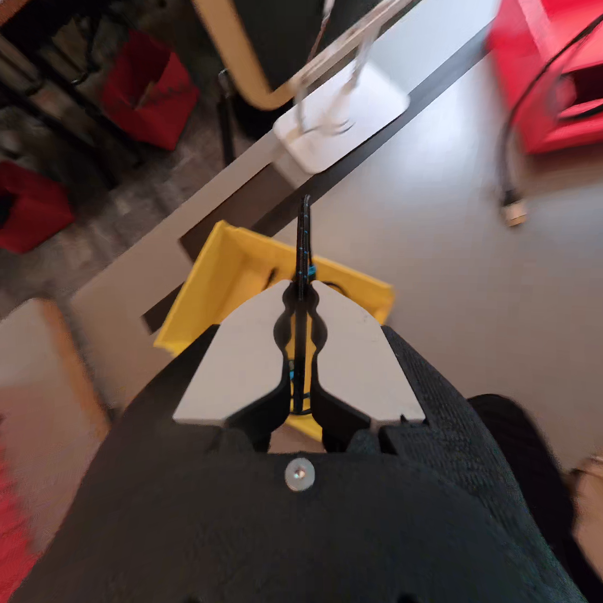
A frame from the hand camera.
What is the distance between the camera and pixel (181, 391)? 70 mm
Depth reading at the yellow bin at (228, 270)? 461 mm
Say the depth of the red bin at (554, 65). 335 mm
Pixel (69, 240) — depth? 1549 mm
